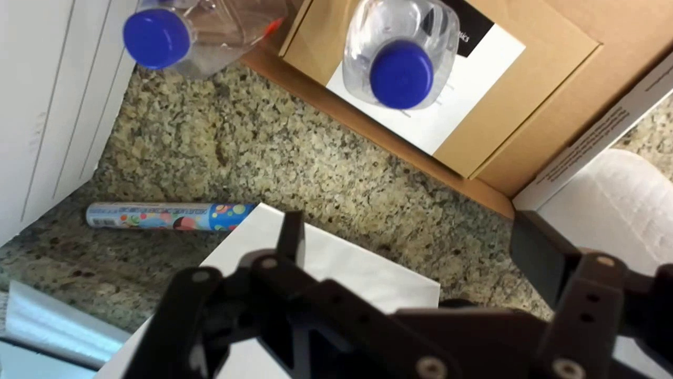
**Question:** From where the camera stands, is the brown carton seen at column 504, row 105 or the surface at column 6, row 250 closer?
**Answer:** The brown carton seen at column 504, row 105

**Question:** From where the camera stands, is the surface at column 539, row 287 or the surface at column 604, row 211 closer?
**Answer:** The surface at column 539, row 287

**Question:** From where the camera stands, is the surface at column 629, row 183 or the surface at column 510, row 343 closer?
**Answer:** The surface at column 510, row 343

**Question:** From where the camera stands, is the surface at column 176, row 193 or the surface at column 589, row 125 closer?
**Answer:** The surface at column 589, row 125

**Question:** What is the true 3D distance from the surface at column 604, row 211 to the surface at column 629, row 183?
**Answer:** About 1.7 inches

